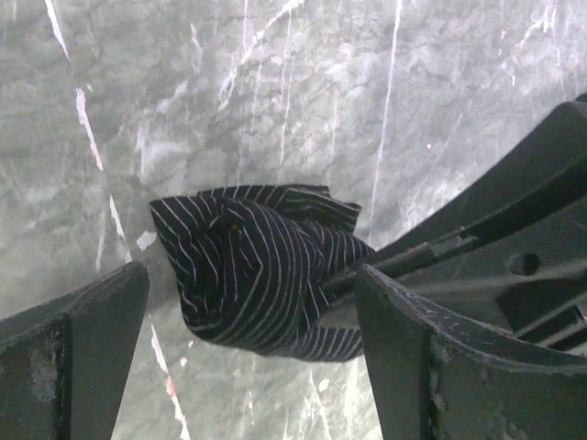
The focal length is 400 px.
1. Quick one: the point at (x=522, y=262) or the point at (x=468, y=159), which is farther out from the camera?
The point at (x=468, y=159)
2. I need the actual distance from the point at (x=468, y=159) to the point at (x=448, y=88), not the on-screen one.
58 mm
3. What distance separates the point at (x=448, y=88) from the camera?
287 mm
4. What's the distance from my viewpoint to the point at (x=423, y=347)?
85 mm
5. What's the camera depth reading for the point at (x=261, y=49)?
189 mm
